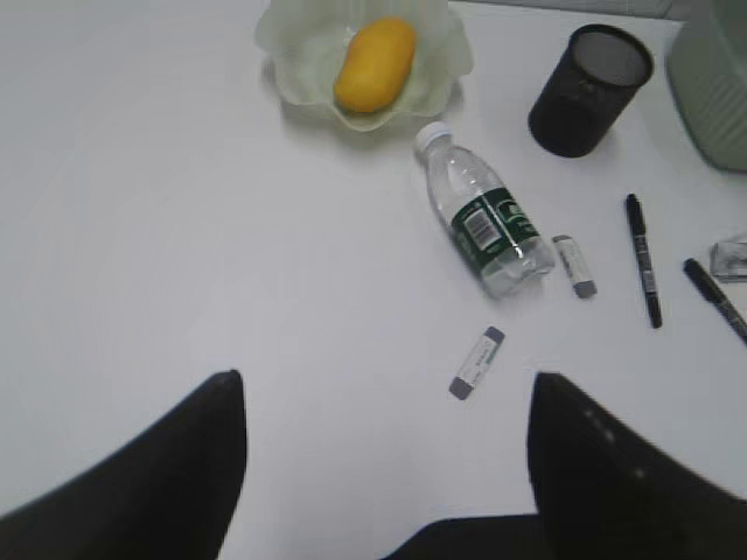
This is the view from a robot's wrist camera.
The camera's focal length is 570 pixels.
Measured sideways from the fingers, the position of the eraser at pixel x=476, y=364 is 8 centimetres to the right.
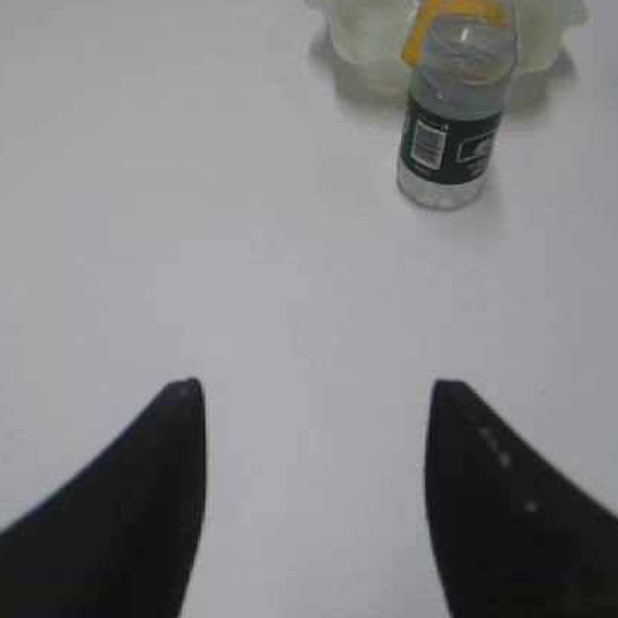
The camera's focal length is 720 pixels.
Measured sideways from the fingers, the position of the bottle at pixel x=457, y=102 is 9 centimetres to the right.
